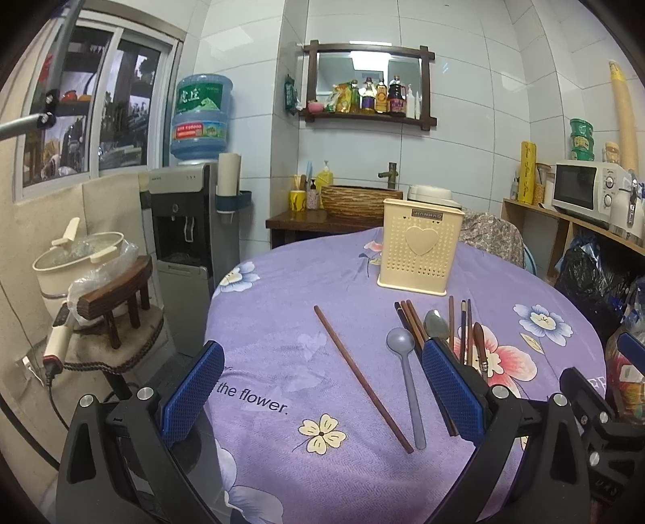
- Find the depth of the cream perforated utensil holder @ [419, 250]. Reply in plain English.
- From where the picture was taken, the cream perforated utensil holder @ [419, 250] is about 39.7 cm away.
- Find the depth of the lone brown chopstick @ [360, 375]. Reply in plain English.
- From where the picture was taken, the lone brown chopstick @ [360, 375] is about 23.8 cm away.
- Find the depth of the grey plastic spoon @ [406, 371]. Reply in plain English.
- From where the picture was taken, the grey plastic spoon @ [406, 371] is about 24.4 cm away.
- Find the depth of point [426, 330]. Reply in plain English.
- From where the picture was taken, point [426, 330] is about 31.2 cm away.
- Find the depth of point [502, 144]. Reply in plain English.
- From where the picture was taken, point [502, 144] is about 105.8 cm away.
- Find the depth of point [126, 227]. Reply in plain English.
- From where the picture was taken, point [126, 227] is about 75.3 cm away.
- Does point [505, 232] appear closer to the camera than point [452, 458] in this picture? Return a boolean.
- false
